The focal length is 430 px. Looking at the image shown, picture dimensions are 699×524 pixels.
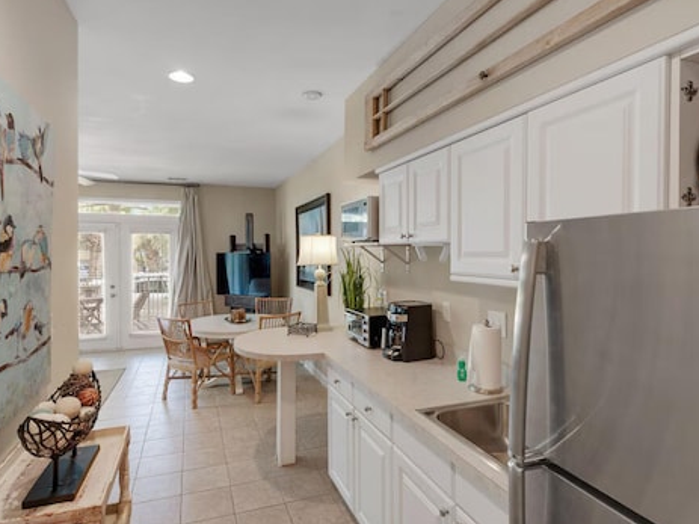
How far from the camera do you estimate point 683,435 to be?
2.03 feet

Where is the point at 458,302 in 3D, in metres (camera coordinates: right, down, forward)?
(0.58, 0.22, 2.29)

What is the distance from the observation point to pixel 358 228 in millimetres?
2897

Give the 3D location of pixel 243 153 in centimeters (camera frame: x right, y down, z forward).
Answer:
(-116, -119, 462)

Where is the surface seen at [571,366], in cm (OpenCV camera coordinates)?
(41, 19, 80)

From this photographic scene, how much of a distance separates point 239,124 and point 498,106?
2584mm

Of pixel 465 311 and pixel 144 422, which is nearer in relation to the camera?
pixel 465 311

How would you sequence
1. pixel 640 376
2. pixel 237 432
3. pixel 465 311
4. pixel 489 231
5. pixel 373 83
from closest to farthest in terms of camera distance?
pixel 640 376
pixel 489 231
pixel 465 311
pixel 373 83
pixel 237 432

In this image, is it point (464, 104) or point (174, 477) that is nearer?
point (464, 104)

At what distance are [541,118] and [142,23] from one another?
1.92 meters

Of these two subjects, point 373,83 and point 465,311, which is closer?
point 465,311

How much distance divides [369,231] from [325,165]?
6.90 ft

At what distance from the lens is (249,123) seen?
142 inches

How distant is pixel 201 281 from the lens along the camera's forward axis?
649 centimetres

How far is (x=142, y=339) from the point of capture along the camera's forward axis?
6539 millimetres

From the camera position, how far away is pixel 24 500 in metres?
1.17

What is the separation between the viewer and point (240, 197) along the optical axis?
6.86m

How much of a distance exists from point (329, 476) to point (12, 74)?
8.69 ft

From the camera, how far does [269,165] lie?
5275 millimetres

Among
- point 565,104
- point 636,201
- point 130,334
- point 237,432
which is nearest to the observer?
point 636,201

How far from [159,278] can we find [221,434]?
3831mm

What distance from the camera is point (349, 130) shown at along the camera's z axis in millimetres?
3017

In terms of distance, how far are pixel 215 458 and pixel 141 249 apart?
14.4ft
